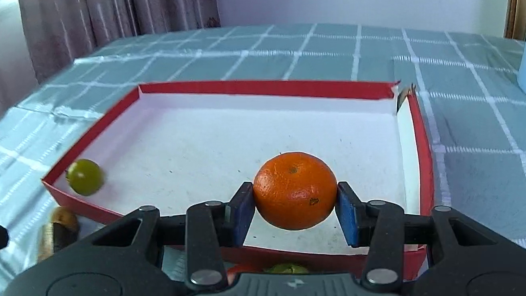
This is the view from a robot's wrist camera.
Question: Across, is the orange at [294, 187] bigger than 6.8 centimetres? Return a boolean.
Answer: False

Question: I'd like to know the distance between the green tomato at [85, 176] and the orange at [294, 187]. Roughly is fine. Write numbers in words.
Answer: Twenty-one centimetres.

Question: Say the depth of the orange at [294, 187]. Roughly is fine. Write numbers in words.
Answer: Twelve centimetres.

